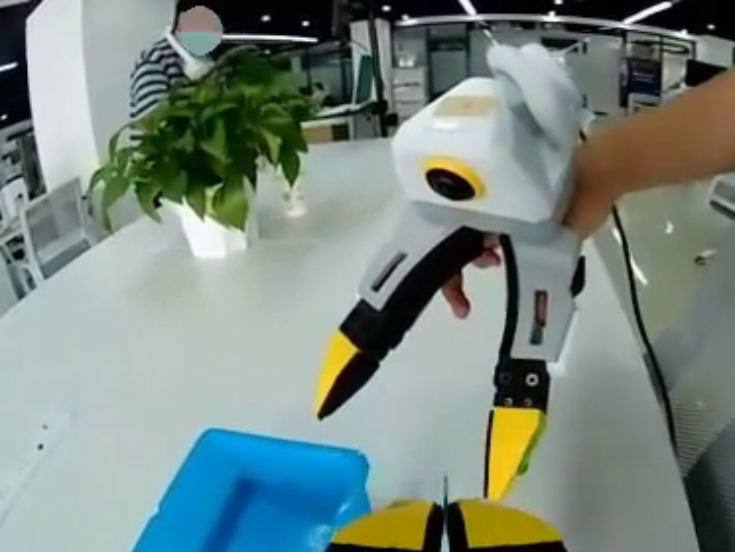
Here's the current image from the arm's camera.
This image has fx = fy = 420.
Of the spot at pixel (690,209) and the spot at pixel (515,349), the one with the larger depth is the spot at pixel (690,209).
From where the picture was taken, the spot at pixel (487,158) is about 15 cm away.
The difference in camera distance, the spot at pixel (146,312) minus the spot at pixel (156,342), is 8 cm.
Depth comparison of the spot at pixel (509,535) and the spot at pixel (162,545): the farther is the spot at pixel (162,545).
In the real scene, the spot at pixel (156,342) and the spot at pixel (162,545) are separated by 33 cm, point to point.
